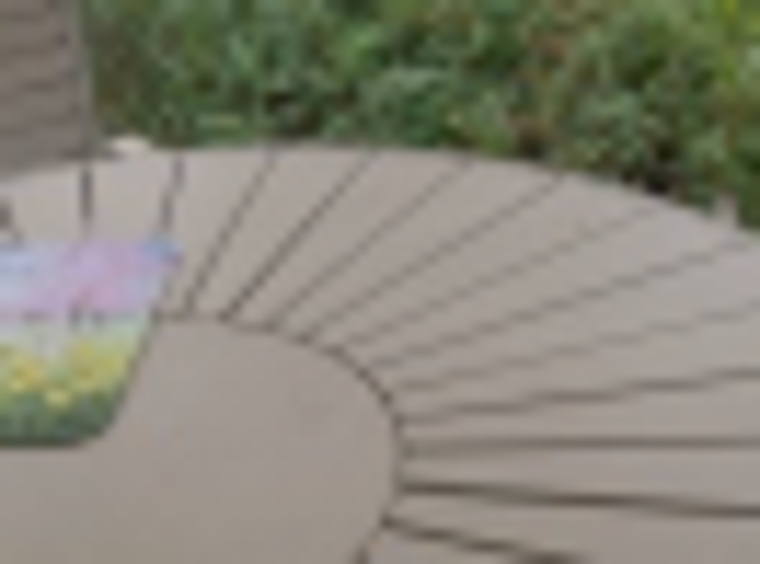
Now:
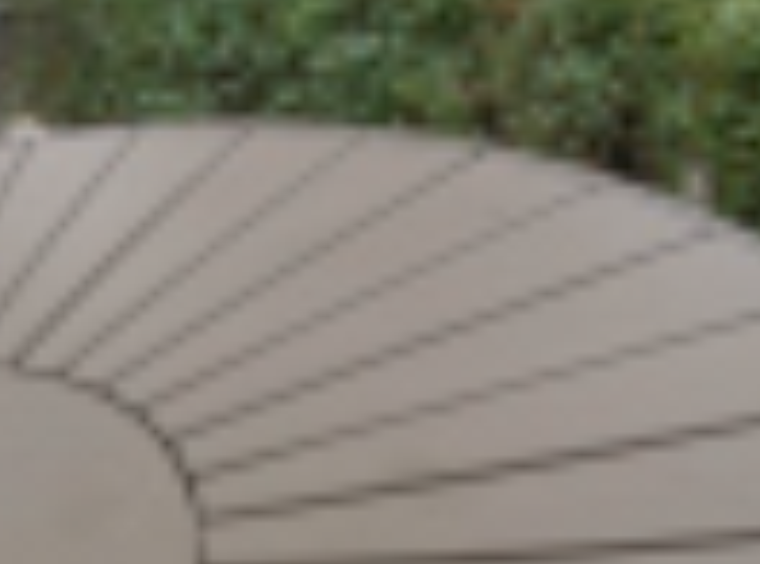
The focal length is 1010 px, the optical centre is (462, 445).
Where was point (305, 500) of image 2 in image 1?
[473, 410]
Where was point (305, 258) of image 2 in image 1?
[442, 252]
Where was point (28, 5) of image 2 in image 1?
[92, 28]
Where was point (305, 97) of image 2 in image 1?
[361, 123]
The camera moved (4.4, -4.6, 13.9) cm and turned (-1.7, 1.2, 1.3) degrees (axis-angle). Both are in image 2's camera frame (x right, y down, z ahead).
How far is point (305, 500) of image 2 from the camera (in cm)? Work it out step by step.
In image 1: (473, 410)
Lens distortion: small
Corrected for the turn = (473, 410) rotated by (1.7, -1.2, -1.3) degrees = (451, 380)
Disparity in x = 451 - 305 = 146 px
Pixels from centre = 451 - 462 = -11 px
Depth = (focal length × move right - pixels from centre × move ahead) / disparity = (1010 × 4.4 - (-11) × 13.9) / 146 = (4444 - (-152.9)) / 146 = 4596.9 / 146 = 31.5 cm
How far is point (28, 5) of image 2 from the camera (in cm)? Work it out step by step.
In image 1: (92, 28)
Lens distortion: too large to triangulate
Depth ≈ 258.3 cm
